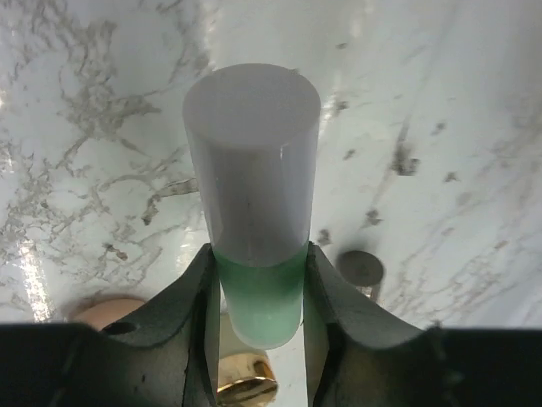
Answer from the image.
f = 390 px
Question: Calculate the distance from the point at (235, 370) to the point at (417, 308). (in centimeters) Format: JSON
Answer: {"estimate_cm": 19.9}

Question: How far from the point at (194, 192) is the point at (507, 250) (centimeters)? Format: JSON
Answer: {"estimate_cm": 29.6}

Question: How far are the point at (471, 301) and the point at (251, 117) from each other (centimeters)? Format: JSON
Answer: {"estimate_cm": 38.1}

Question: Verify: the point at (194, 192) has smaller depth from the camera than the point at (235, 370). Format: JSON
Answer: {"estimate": true}

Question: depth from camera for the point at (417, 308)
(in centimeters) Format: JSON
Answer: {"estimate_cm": 35.4}

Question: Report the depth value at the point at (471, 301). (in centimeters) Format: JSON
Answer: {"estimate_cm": 38.6}

